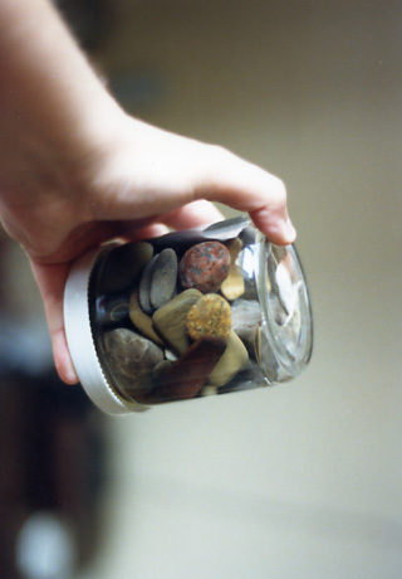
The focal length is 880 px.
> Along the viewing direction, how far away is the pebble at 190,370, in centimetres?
39.2 centimetres or so.
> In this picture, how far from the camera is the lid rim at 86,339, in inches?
15.8 inches, roughly.
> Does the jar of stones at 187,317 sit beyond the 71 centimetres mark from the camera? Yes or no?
No.
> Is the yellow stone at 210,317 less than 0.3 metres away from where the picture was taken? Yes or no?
No.
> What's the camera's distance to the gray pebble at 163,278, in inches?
About 15.4 inches from the camera.
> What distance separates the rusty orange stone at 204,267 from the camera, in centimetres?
It's 38.7 centimetres away.
